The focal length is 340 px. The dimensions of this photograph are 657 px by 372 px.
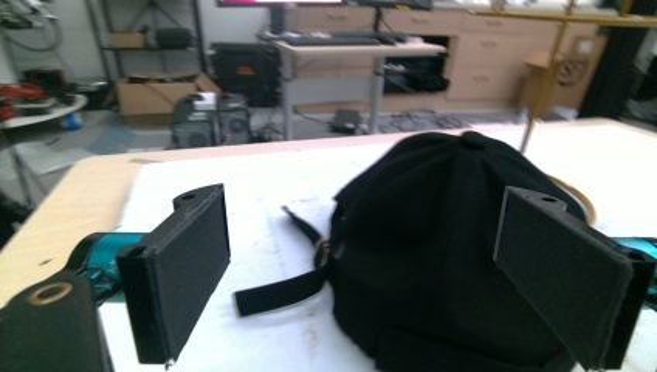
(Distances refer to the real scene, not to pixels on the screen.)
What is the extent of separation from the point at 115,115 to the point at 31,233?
8.235 ft

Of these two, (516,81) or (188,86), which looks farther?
(516,81)

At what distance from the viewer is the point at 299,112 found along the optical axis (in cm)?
268.4

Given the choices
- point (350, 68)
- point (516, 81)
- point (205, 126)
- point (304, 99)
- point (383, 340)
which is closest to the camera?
point (383, 340)

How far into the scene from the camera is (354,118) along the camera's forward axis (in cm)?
242.8

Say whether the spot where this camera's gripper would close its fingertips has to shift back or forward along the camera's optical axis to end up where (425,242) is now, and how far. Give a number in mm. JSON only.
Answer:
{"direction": "forward", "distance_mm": 74}

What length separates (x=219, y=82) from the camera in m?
2.586

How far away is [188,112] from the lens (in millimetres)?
1466

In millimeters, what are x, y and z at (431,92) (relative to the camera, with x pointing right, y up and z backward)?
(844, 744, -2696)

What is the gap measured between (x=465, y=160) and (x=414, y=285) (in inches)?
3.12

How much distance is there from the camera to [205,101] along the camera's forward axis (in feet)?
5.009

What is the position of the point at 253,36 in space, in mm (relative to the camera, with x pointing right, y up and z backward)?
(-614, 1241, -2797)

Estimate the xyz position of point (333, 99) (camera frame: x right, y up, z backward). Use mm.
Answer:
(42, 494, -1958)

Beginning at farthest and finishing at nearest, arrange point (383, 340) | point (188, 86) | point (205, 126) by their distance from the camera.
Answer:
point (188, 86) > point (205, 126) > point (383, 340)

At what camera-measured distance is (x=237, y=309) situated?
0.703 feet

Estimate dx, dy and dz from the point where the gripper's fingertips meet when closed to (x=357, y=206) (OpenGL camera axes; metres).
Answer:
(0.010, -0.009, -0.119)

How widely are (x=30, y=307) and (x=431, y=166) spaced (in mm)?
191

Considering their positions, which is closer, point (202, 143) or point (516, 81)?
point (202, 143)

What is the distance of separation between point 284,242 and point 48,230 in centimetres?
22.8

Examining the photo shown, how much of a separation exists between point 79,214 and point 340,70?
2.323 m

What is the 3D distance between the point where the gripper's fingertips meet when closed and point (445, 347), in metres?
0.103

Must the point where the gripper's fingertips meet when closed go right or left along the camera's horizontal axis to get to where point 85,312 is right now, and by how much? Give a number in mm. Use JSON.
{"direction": "left", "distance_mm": 49}

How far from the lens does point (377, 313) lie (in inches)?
7.21

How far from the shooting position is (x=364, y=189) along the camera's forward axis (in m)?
0.234

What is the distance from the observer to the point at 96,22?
2.504 metres

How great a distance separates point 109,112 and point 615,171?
2.899 m

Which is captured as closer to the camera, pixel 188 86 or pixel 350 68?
pixel 188 86
